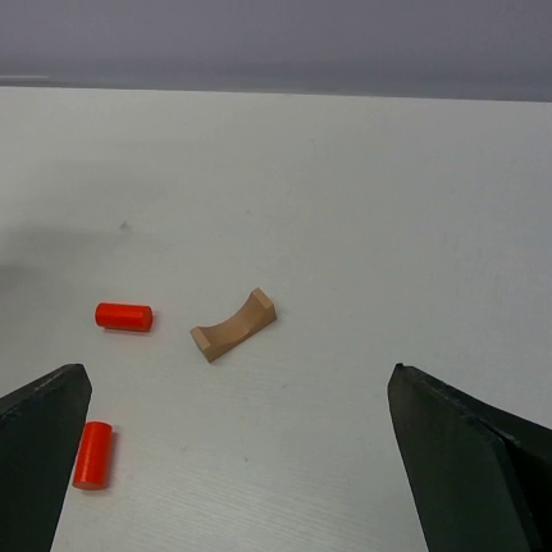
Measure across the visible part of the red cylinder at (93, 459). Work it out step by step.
Physical span ≈ 5.2 cm
Edge pixels: (88, 489), (100, 422)
Span in the image = √((100 - 88)² + (489 - 422)²) = 68 px
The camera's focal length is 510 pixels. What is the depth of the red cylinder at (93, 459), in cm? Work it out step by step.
Depth = focal length × physical span / span in the image = 510 × 5.2 / 68 = 39.0 cm
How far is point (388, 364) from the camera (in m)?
0.418
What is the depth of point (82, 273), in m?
0.541
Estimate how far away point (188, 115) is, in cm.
67.2
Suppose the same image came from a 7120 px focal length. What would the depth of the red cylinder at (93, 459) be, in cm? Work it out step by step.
Depth = focal length × physical span / span in the image = 7120 × 5.2 / 68 = 544.5 cm
